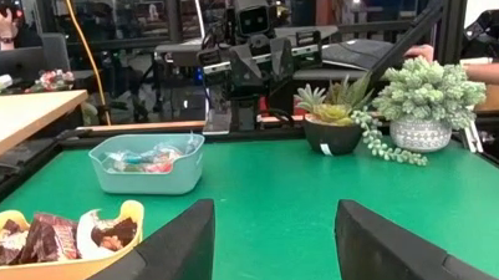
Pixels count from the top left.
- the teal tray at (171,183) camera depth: 544 millimeters
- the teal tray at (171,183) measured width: 148 millimeters
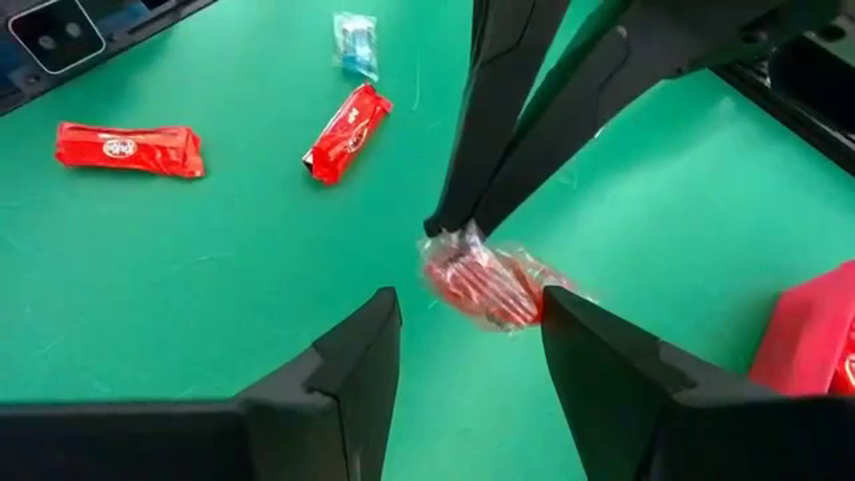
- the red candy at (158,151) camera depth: 281 millimeters
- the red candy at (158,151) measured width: 25 millimeters
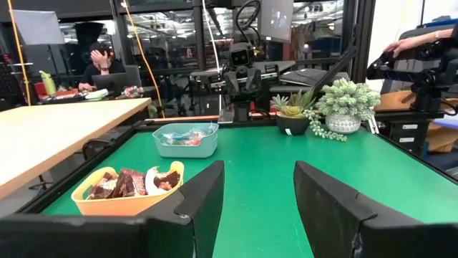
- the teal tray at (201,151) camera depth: 544 millimeters
